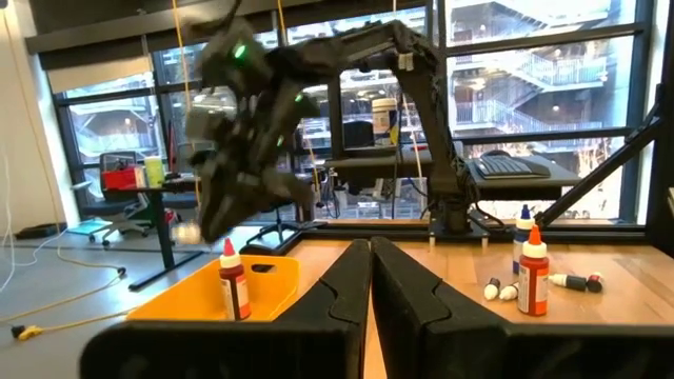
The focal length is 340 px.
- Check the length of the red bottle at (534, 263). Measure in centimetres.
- 12 cm
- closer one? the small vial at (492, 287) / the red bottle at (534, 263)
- The red bottle
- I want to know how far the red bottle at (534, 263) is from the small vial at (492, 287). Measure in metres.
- 0.09 m
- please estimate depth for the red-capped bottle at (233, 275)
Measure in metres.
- 0.48 m
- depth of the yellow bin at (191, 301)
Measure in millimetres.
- 457 mm
